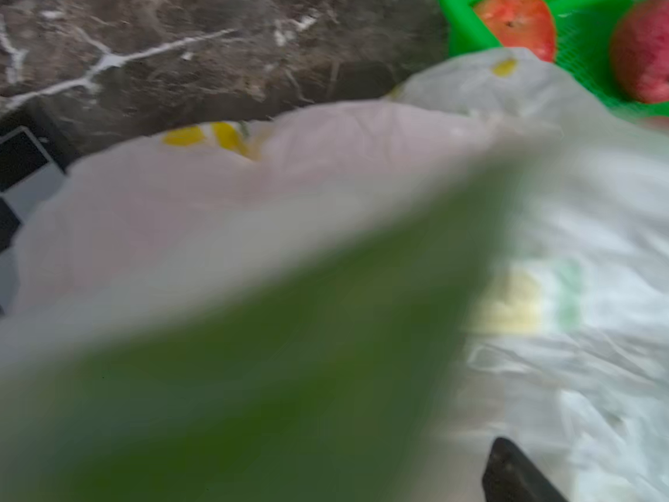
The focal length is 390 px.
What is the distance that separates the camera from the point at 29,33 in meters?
0.313

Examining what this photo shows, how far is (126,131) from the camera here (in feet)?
0.962

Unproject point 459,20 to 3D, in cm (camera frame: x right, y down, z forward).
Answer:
(7.5, -13.0, 22.9)

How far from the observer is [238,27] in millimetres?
334

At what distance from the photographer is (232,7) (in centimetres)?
34.1

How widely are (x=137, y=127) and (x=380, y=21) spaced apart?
226 millimetres

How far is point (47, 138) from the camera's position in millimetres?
255

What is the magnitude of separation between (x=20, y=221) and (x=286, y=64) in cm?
21.5

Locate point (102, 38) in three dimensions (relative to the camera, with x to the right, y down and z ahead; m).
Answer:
(-0.188, -0.162, 0.318)

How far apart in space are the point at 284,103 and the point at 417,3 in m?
0.168

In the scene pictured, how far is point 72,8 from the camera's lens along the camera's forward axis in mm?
324

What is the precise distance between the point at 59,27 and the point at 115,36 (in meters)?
0.044

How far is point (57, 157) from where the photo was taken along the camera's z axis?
252 millimetres

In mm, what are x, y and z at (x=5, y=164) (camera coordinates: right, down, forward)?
(-203, -51, 247)

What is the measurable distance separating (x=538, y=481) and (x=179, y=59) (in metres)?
0.348

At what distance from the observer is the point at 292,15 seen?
344 millimetres

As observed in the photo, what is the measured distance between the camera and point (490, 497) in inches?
3.33

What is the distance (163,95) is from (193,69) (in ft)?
0.108
